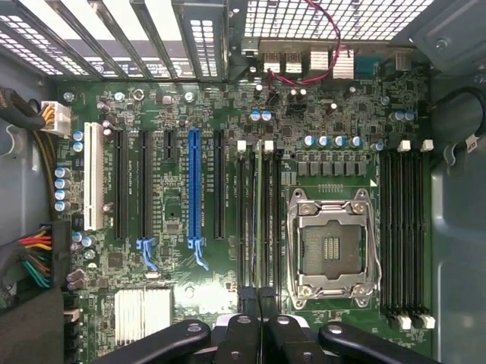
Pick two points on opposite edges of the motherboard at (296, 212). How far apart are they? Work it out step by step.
Physical size ≈ 31.9 cm
Opposite edges: (59, 218), (429, 209)
Size in pixels = √((429 - 59)² + (218 - 209)²) = 370 px
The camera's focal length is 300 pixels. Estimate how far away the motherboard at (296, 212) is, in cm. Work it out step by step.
Depth = focal length · physical size / size in pixels = 300 · 31.9 / 370 = 25.9 cm
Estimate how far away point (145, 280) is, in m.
0.250
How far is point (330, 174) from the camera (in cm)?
25.8
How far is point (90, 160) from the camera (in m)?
0.239
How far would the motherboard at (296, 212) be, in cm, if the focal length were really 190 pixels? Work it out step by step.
Depth = focal length · physical size / size in pixels = 190 · 31.9 / 370 = 16.4 cm
